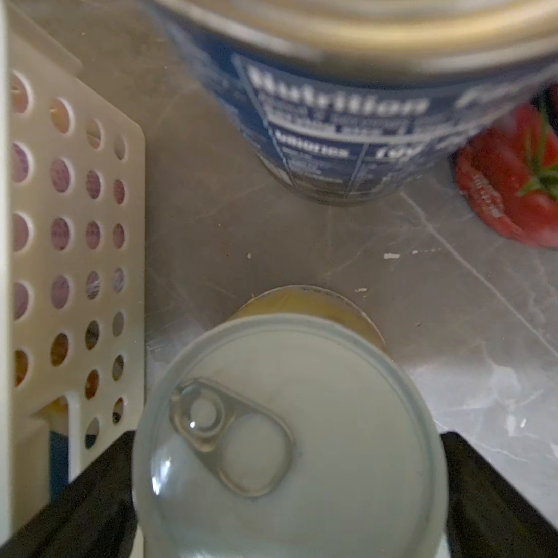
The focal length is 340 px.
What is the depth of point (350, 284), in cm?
14.1
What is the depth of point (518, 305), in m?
0.135
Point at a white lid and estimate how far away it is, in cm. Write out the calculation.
Location: (290, 457)
Edge pixels: (136, 435), (438, 435)
Span in the image = 438 - 136 = 302 px
True span: about 7.0 cm
Distance from the camera = focal length * true span / span in the image = 340 * 7.0 / 302 = 7.9 cm
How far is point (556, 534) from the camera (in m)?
0.063
